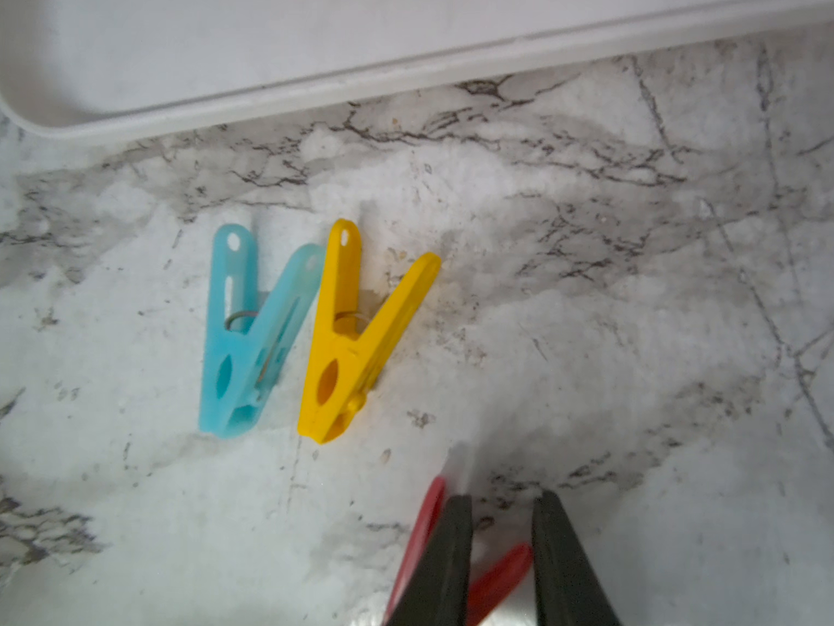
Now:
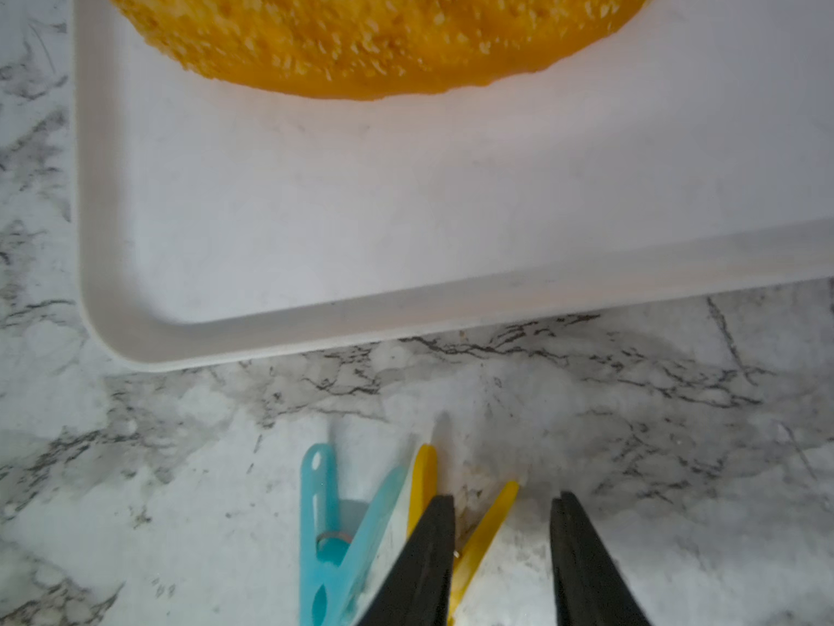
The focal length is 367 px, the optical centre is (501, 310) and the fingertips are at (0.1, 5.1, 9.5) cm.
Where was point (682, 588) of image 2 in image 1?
[598, 364]
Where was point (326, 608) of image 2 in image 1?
[230, 378]
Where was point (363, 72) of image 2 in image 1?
out of view
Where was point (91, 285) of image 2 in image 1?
[6, 61]
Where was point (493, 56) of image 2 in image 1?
out of view
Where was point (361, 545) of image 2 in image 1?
[271, 315]
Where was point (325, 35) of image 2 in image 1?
out of view
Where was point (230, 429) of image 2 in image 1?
[149, 226]
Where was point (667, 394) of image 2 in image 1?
[595, 175]
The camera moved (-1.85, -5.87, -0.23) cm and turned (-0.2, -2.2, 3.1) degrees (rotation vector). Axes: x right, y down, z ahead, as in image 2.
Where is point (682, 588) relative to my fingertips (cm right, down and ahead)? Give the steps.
Same point in image 1: (598, 364)
Lens distortion: small
Corrected for the turn = (598, 364) rotated by (0.2, 2.2, -3.1) degrees = (616, 358)
Shift in y = 358 − 588 = -230 px
Pixels from centre = 358 − 310 = 48 px
Depth = (focal length × move down − pixels from centre × move ahead) / shift = (367 × (-5.87) − 48 × (-0.23)) / (-230) = (-2154.29 − (-11.04)) / (-230) = -2143.25 / (-230) = 9.3 cm
Right of the camera ≈ 4.6 cm
Down from the camera ≈ 6.6 cm
From the fingertips = (right, down, depth) − fingertips = (4.6, 6.6, 9.3) − (0.1, 5.1, 9.5) = (4.5, 1.5, -0.2) cm
Is that point where the fingertips would close? maybe
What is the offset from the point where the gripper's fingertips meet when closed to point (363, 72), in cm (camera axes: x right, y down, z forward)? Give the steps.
Same point in image 1: out of view, so can't triangulate
Depth ≈ 9.8 cm
Right of the camera ≈ -3.7 cm
Down from the camera ≈ -6.0 cm
From the fingertips = (right, down, depth) − fingertips = (-3.7, -6.0, 9.8) − (0.1, 5.1, 9.5) = (-3.8, -11.1, 0.3) cm
Is that point where the fingertips would close? no
